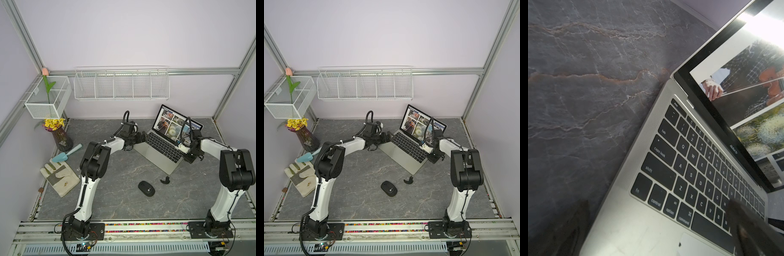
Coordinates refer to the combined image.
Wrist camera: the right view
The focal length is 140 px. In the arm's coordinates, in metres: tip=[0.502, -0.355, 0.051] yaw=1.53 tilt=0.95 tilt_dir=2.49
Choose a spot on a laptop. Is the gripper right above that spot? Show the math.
Laptop: at (636, 232)
Where the gripper would land: (634, 201)
Offset right in the picture ≈ 0.003 m
Offset up in the picture ≈ -0.021 m
Picture right, in the arm's axes = (cos(yaw), sin(yaw)) = (cos(1.53), sin(1.53)) = (0.041, 0.999)
Picture up, in the arm's axes = (-sin(yaw), cos(yaw)) = (-0.999, 0.041)
Move = offset right × picture right + offset up × picture up = 0.003 × (0.041, 0.999) + (-0.021) × (-0.999, 0.041) = (0.021, 0.002) m
Target = tip + move = (0.502, -0.355) + (0.021, 0.002) = (0.523, -0.353) m
Length of the move = √(0.021² + 0.002²) = 0.021 m
Lined up (within 0.02 m)? 0.021 ≥ 0.02, so no
